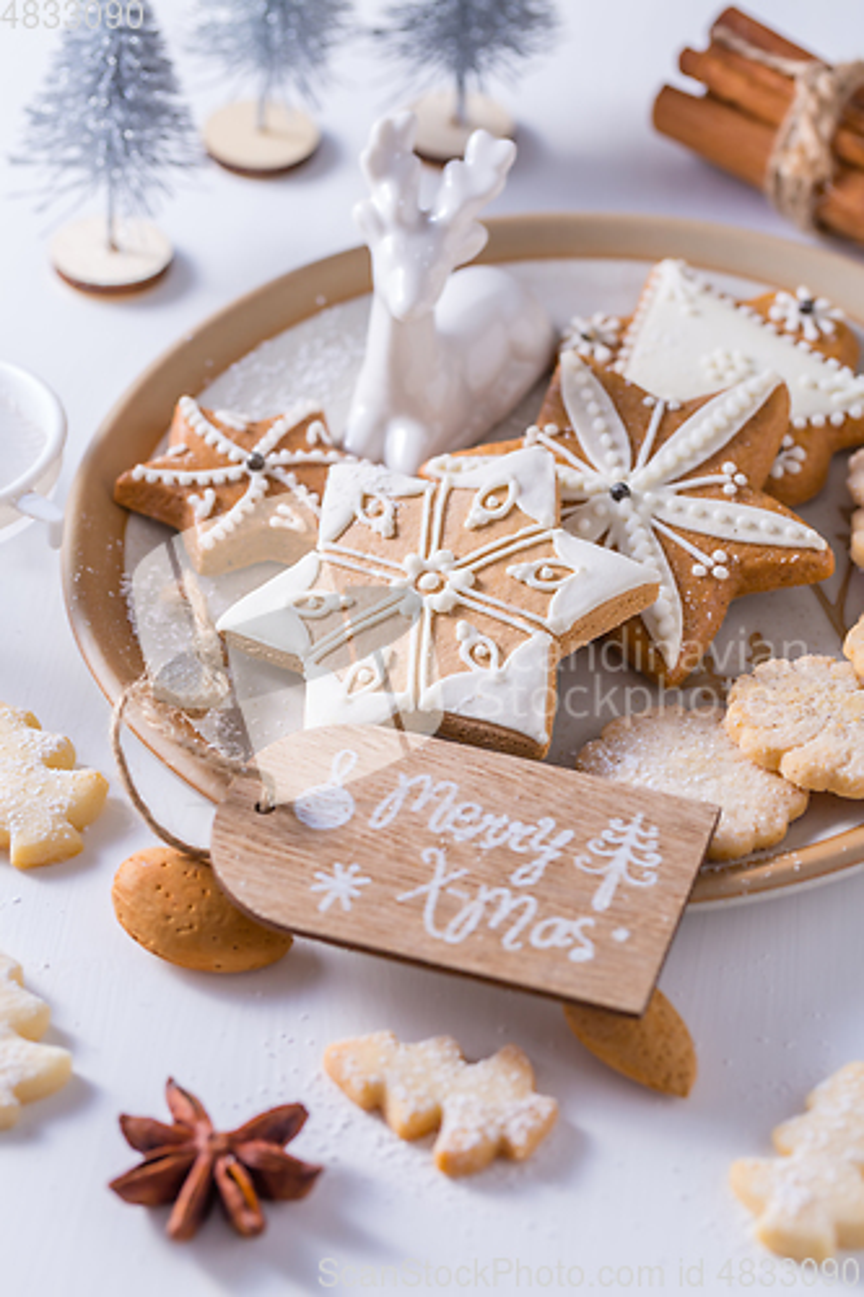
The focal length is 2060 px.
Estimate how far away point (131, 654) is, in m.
0.355
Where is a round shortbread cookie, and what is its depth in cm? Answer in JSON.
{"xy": [699, 774], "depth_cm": 33.4}
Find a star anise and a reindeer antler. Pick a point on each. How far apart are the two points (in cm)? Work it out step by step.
Star anise: at (214, 1166), depth ≈ 29.5 cm
Reindeer antler: at (470, 193), depth ≈ 36.5 cm
Gap across the image ≈ 15.9 cm
Depth gap = 36.5 - 29.5 = 7.0 cm
Straight-line distance = √(gap across the image² + depth gap²) = √(15.9² + 7.0²) = 17.4 cm
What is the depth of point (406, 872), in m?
0.309
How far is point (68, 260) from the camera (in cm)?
44.0
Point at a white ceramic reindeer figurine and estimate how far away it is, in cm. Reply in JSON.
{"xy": [437, 309], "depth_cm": 39.3}
